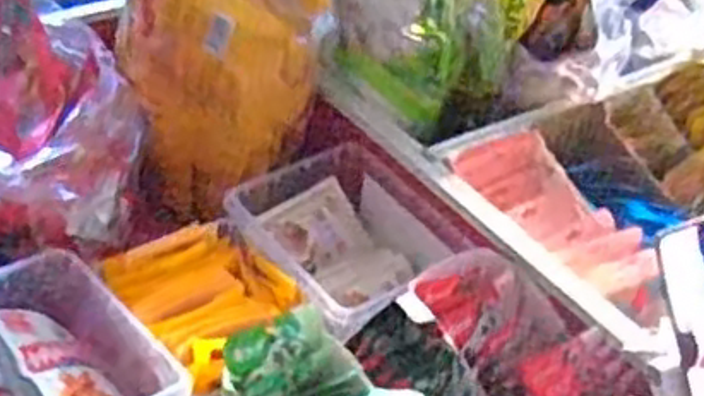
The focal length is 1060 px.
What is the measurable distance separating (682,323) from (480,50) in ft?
1.577

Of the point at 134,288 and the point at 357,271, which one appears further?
the point at 357,271

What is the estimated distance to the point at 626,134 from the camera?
44.79 inches

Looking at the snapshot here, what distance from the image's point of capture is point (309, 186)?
3.514 ft

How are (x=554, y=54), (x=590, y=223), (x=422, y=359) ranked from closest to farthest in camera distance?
(x=422, y=359), (x=590, y=223), (x=554, y=54)

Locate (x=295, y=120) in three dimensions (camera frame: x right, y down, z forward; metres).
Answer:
(-0.056, -0.077, 1.062)

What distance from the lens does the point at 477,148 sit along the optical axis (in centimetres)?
106.0

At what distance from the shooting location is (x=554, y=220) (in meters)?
1.023

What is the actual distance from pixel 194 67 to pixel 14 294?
0.290 meters

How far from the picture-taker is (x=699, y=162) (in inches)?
44.09

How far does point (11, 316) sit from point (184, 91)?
315 millimetres

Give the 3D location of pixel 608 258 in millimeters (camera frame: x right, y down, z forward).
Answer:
(232, 54, 964)

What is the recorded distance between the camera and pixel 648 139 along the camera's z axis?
113.8cm

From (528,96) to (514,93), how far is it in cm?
1.5

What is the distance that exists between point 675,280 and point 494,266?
19.1 cm

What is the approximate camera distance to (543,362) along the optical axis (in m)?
0.831

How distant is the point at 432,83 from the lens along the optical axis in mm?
1083

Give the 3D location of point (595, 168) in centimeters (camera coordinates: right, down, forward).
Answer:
(25.0, -3.0, 109.7)

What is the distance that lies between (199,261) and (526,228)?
31.2 cm

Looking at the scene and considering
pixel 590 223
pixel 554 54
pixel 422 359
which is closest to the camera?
pixel 422 359

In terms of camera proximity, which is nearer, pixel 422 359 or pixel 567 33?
pixel 422 359

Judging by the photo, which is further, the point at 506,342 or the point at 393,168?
the point at 393,168

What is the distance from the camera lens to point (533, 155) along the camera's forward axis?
1064 mm
